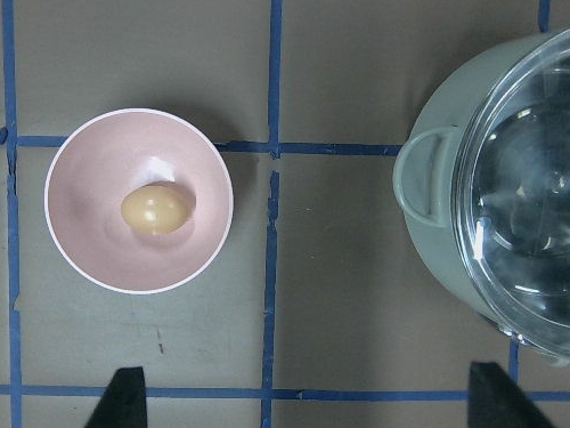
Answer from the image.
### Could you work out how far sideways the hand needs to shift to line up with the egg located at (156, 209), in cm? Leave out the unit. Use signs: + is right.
-10.4

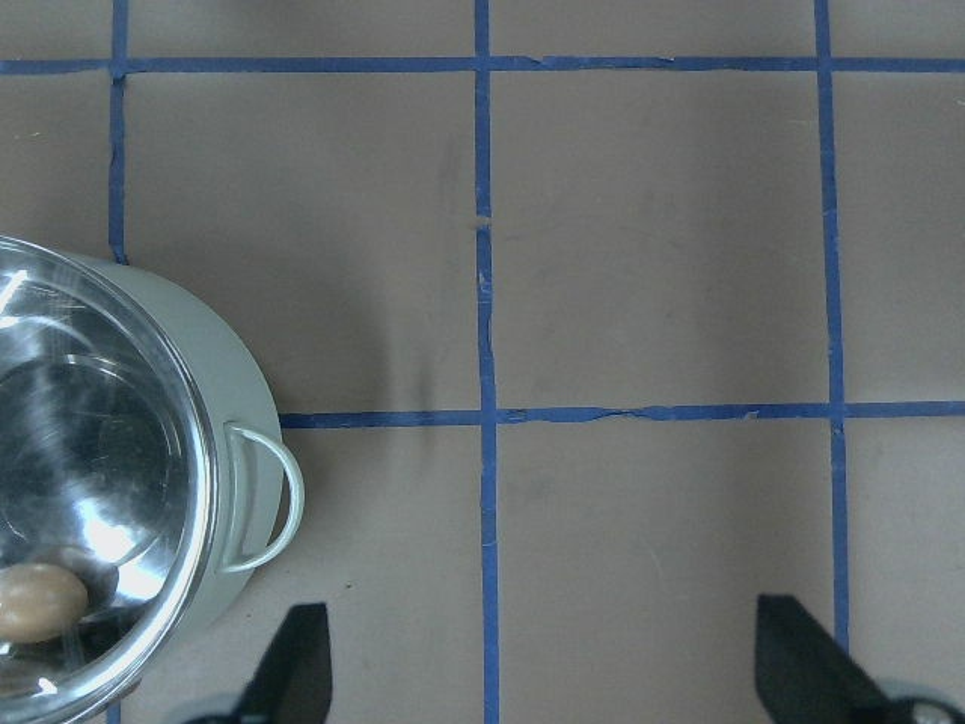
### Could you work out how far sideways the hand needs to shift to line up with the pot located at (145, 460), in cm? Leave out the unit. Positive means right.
-21.4

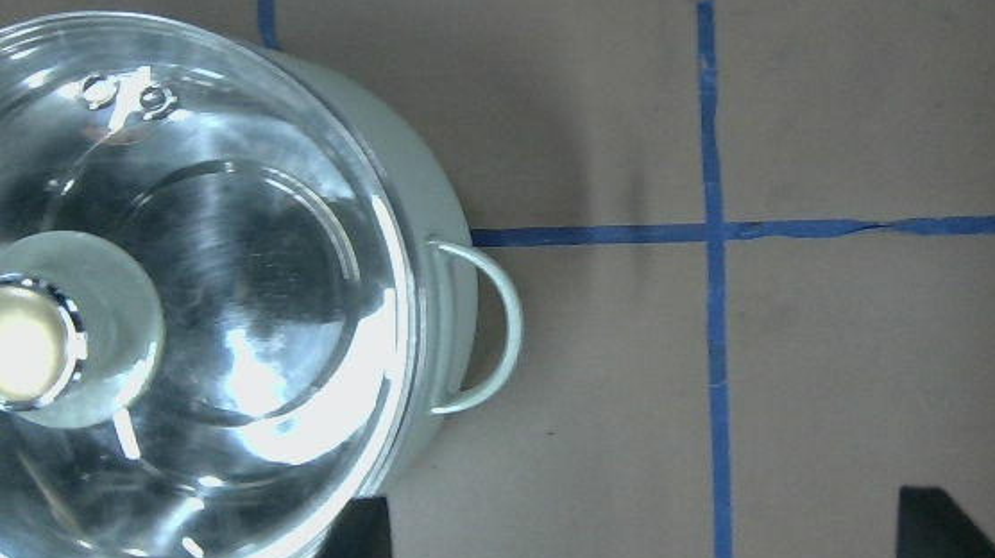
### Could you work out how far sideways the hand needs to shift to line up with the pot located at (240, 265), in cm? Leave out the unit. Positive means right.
-18.1

